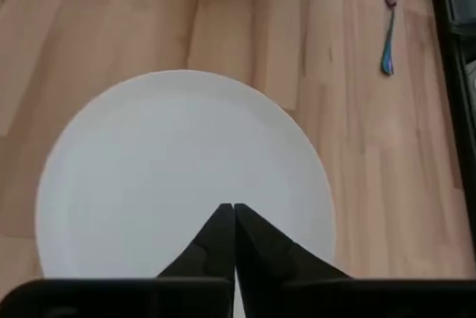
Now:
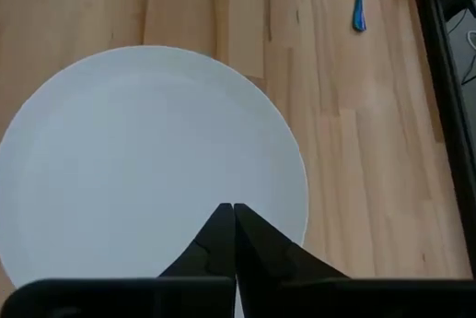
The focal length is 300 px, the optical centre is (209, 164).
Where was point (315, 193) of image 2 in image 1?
[339, 227]
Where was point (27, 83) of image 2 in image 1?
[76, 94]
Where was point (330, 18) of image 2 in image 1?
[361, 60]
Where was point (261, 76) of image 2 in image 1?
[293, 108]
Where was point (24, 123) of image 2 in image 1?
[74, 134]
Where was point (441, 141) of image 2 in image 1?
[459, 187]
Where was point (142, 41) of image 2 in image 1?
[186, 66]
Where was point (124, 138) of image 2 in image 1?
[164, 157]
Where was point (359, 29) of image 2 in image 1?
[387, 73]
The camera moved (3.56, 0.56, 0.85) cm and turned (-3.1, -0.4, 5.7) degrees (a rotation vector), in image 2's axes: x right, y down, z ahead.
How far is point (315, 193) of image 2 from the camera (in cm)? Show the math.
Match in image 1: (339, 227)
Lens distortion: small
With the camera's turn undone = (339, 227) rotated by (3.1, 0.4, -5.7) degrees = (345, 197)
Shift in x = 345 − 315 = 30 px
Pixels from centre = 345 − 209 = 136 px
Depth = (focal length × move right − pixels from centre × move ahead) / shift = (300 × 3.56 − 136 × 0.85) / 30 = (1068 − 115.6) / 30 = 952.4 / 30 = 31.7 cm
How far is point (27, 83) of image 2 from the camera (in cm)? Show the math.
Match in image 1: (76, 94)
Lens distortion: small
With the camera's turn undone = (76, 94) rotated by (3.1, 0.4, -5.7) degrees = (70, 91)
Shift in x = 70 − 27 = 43 px
Pixels from centre = 70 − 209 = -139 px
Depth = (focal length × move right − pixels from centre × move ahead) / shift = (300 × 3.56 − (-139) × 0.85) / 43 = (1068 − (-118.15)) / 43 = 1186.15 / 43 = 27.6 cm
